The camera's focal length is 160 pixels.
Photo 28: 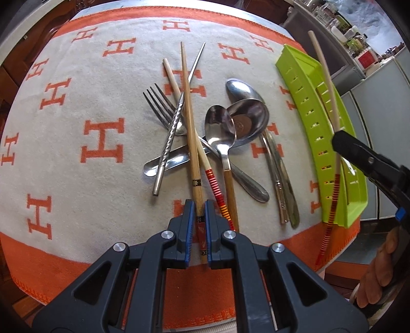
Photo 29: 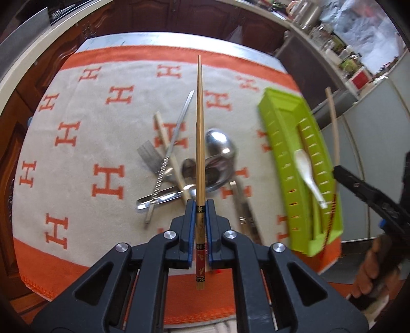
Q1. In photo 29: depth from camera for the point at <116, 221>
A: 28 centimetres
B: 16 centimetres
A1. B

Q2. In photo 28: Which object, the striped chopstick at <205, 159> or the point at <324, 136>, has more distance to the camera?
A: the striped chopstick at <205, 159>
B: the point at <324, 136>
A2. B

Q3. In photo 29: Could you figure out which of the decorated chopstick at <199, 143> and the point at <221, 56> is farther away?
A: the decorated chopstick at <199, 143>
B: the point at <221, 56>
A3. B

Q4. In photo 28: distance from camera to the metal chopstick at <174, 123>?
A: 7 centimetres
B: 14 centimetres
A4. B

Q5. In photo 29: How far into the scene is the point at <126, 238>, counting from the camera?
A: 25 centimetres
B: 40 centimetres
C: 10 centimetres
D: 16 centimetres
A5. D

